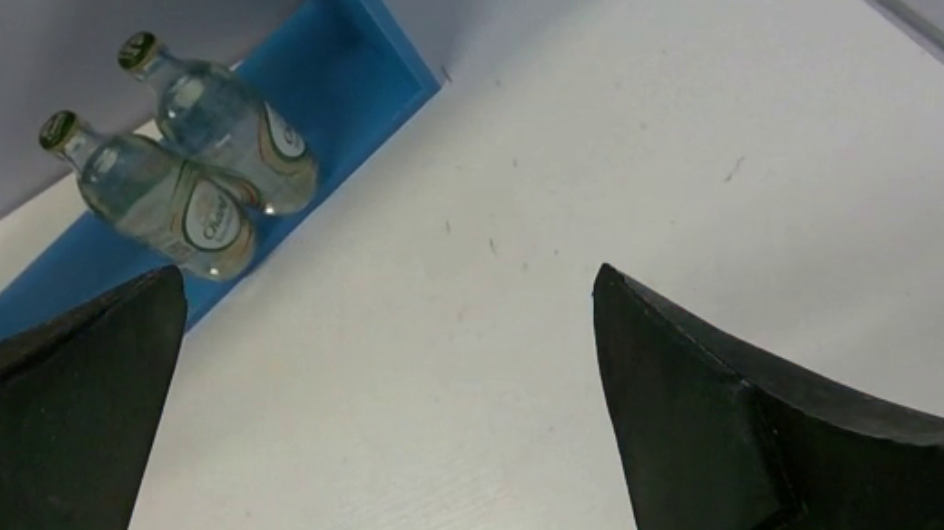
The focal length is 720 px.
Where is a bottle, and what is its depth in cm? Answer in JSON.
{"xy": [155, 195], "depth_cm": 45.5}
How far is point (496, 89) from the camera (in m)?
0.52
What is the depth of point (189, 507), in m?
0.46
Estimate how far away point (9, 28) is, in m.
0.60
